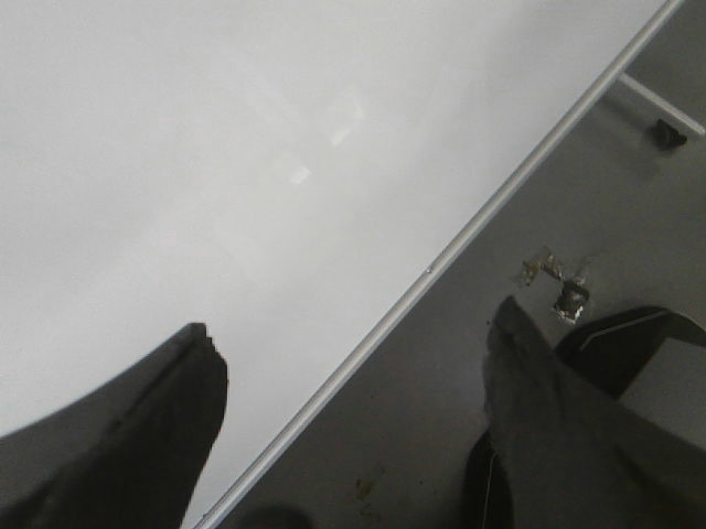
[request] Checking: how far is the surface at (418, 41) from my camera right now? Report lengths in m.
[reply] 0.324 meters
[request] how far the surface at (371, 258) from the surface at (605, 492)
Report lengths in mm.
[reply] 307 millimeters
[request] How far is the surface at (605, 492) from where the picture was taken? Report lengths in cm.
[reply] 7.5 centimeters
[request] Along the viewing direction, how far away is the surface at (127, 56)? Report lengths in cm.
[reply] 23.8 centimeters
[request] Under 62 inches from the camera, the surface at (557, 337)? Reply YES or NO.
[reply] YES
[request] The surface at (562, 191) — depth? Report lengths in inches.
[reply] 44.8 inches
